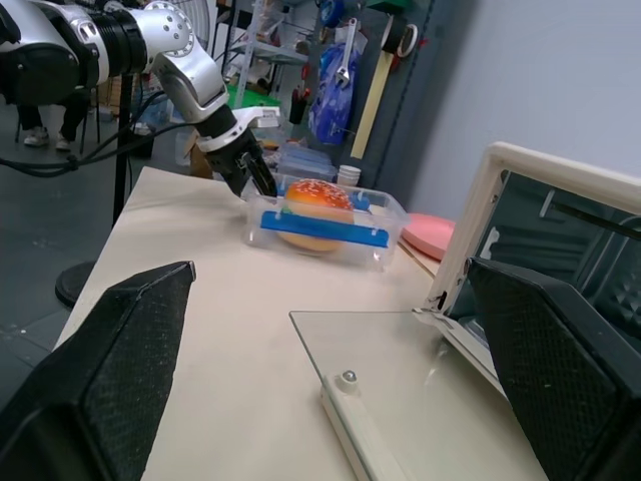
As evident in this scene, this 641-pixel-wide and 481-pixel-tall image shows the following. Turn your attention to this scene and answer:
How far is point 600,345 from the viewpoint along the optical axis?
0.201ft

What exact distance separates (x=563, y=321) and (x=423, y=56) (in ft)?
3.716

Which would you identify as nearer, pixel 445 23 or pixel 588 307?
pixel 588 307

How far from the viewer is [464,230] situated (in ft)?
1.144

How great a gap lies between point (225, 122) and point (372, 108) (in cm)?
78.1

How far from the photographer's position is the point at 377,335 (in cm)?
36.0

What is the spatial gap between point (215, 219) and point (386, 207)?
0.769 feet

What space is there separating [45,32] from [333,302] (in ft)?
1.107

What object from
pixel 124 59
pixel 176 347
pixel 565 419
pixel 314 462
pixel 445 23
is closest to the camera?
pixel 565 419

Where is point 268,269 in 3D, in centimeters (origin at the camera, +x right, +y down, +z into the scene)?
(-5.1, 3.2, 43.9)

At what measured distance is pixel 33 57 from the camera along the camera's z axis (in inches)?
11.75

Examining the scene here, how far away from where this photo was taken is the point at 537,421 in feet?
0.237

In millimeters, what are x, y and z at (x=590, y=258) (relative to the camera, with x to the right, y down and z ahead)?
(274, 18, 387)

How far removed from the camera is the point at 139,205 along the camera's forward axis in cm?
48.8

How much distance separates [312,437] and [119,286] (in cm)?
20.0

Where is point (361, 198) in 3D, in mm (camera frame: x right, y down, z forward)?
(65, -57, 554)

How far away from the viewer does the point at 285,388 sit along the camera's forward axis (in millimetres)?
275

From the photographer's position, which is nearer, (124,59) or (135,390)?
(135,390)

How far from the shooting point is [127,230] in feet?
1.377

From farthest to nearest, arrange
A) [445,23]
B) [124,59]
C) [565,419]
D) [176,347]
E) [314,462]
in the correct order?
[445,23], [124,59], [314,462], [176,347], [565,419]

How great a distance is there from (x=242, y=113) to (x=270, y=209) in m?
0.131

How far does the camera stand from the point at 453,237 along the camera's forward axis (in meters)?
0.353

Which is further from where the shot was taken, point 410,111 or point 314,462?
point 410,111
